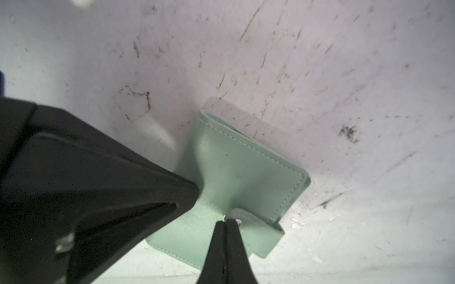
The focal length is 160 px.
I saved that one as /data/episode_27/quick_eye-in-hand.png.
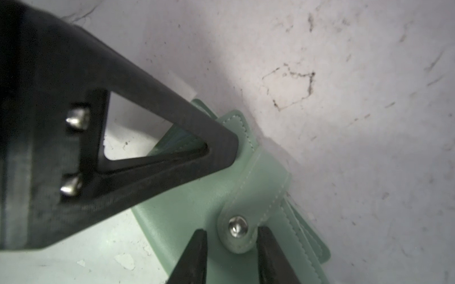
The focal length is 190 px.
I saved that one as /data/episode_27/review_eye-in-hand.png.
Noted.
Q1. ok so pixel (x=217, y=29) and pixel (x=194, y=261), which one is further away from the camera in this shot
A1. pixel (x=217, y=29)

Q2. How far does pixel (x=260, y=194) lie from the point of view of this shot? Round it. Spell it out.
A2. four inches

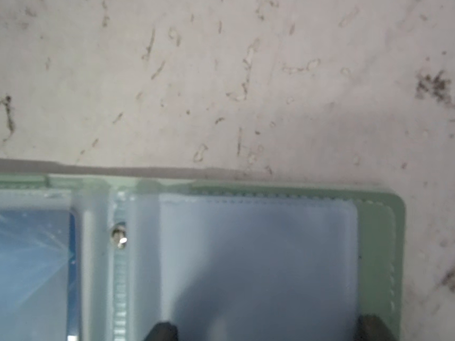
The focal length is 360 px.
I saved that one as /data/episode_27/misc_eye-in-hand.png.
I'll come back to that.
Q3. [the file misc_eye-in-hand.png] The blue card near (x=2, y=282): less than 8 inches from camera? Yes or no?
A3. yes

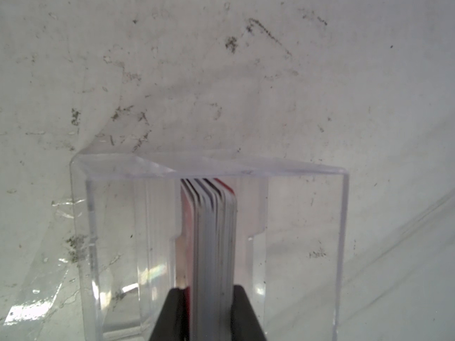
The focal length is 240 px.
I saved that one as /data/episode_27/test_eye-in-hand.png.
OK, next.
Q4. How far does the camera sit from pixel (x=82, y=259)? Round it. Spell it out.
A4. five inches

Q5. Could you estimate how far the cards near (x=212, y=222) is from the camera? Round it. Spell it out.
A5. three inches

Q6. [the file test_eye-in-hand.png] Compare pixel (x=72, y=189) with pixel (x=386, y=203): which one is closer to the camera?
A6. pixel (x=72, y=189)

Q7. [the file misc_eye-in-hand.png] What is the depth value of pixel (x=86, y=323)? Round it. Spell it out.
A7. five inches

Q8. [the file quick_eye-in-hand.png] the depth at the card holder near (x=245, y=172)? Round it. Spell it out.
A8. four inches

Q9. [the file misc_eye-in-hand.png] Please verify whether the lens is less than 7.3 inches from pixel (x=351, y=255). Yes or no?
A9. yes

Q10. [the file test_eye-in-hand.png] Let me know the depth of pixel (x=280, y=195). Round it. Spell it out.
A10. seven inches

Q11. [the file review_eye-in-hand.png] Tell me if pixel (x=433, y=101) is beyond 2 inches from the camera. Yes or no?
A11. yes

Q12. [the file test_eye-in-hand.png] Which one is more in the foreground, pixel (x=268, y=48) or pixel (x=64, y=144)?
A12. pixel (x=64, y=144)

